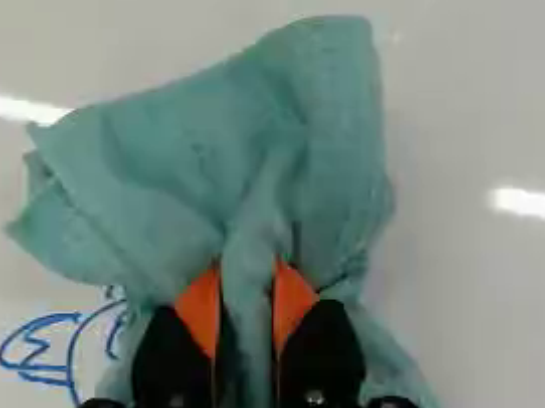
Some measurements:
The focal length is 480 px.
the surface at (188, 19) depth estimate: 253 millimeters
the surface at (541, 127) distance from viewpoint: 234 millimeters
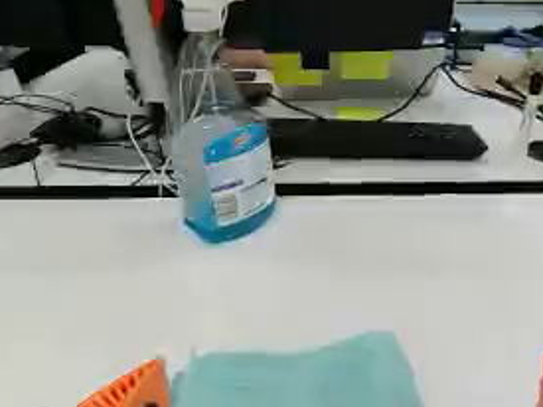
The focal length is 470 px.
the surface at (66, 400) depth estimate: 367 millimeters
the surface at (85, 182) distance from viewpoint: 701 millimeters
